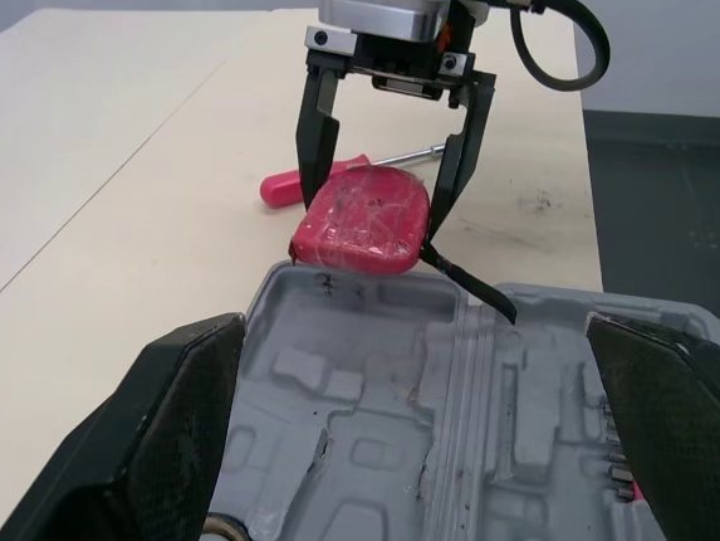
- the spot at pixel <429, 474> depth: 20.9 cm
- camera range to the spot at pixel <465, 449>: 21.1 cm
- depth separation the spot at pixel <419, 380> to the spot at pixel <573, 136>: 14.9 cm
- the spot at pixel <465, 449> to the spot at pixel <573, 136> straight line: 29.2 cm
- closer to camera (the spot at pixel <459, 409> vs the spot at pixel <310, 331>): the spot at pixel <459, 409>
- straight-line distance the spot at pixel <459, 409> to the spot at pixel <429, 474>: 3.3 cm
